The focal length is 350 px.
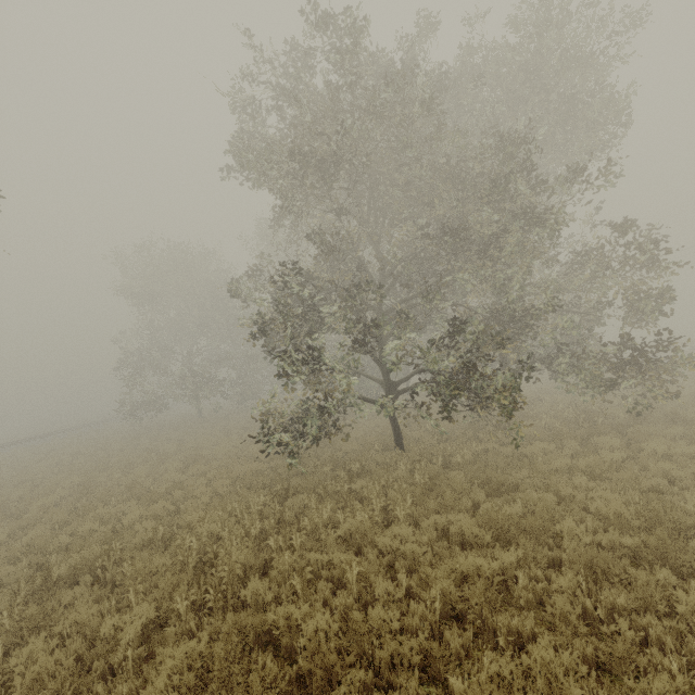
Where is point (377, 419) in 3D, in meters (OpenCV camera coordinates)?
(1.66, 4.02, 19.36)

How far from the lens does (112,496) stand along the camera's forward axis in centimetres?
1250

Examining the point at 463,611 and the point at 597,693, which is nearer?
the point at 597,693

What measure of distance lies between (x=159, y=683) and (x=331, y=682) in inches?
80.3

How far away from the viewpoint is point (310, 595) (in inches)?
226

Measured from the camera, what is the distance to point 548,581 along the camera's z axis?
221 inches

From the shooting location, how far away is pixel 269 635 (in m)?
5.29

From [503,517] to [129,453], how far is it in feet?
74.5

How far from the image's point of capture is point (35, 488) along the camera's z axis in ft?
48.3

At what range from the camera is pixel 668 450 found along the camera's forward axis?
9461mm

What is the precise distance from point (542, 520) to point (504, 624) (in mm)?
2625

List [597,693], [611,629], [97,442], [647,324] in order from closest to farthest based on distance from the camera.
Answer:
[597,693] → [611,629] → [647,324] → [97,442]

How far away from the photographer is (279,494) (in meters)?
9.52

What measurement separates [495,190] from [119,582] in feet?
42.8

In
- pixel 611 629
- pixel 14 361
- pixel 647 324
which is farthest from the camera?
pixel 14 361

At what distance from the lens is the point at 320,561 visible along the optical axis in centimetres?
676

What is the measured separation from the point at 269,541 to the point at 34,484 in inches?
583

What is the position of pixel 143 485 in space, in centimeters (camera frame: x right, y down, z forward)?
(-749, 509, 1278)

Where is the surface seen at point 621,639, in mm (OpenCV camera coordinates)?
(3424, 3641, 4340)

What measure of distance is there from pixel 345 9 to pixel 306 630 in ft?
45.8

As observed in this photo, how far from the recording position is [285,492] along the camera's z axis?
9852 millimetres

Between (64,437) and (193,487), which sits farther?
(64,437)

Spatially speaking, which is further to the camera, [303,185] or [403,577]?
[303,185]
